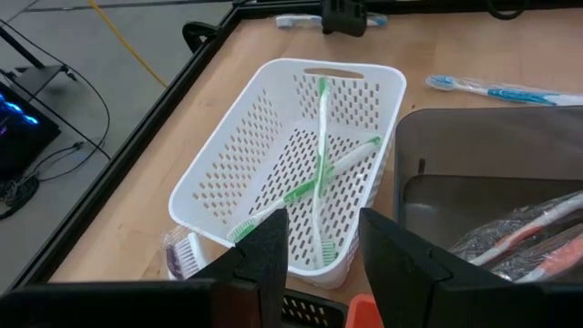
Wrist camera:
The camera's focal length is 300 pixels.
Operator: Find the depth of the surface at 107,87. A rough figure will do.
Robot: about 2225 mm
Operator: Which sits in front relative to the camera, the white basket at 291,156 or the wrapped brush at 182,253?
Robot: the wrapped brush
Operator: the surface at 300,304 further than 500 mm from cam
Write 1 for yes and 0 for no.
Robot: 0
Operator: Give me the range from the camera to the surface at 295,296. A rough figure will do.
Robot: about 201 mm
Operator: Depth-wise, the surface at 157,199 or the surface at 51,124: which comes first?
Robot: the surface at 157,199
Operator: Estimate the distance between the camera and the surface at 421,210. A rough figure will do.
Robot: about 265 mm
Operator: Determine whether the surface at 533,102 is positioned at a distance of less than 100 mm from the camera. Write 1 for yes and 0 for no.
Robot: 0
